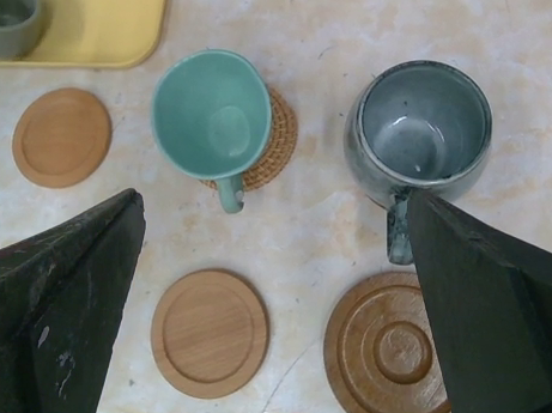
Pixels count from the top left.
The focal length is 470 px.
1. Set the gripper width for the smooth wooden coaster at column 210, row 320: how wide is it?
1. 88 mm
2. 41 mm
1. 88 mm
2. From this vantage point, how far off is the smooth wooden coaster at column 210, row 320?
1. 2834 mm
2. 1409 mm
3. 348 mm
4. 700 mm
3. 348 mm
